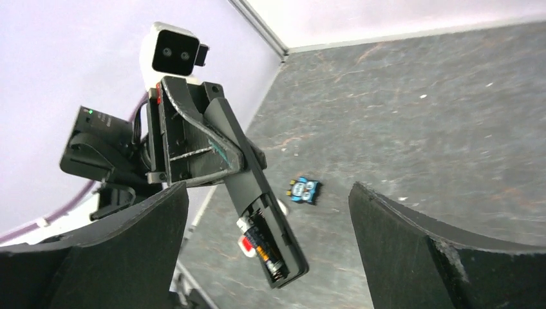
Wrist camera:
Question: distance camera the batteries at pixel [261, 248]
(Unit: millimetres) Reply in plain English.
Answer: From the viewpoint of this photo, the batteries at pixel [261, 248] is 184 mm away.

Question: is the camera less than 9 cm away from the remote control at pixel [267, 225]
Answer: no

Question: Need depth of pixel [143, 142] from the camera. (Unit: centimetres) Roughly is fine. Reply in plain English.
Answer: From the lens, pixel [143, 142] is about 30 cm away.

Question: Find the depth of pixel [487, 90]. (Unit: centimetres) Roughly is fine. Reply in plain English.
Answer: Pixel [487, 90] appears at a camera distance of 45 cm.

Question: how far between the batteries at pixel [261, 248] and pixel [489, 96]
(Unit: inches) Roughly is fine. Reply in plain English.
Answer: Pixel [489, 96] lies at a distance from the batteries at pixel [261, 248] of about 18 in.

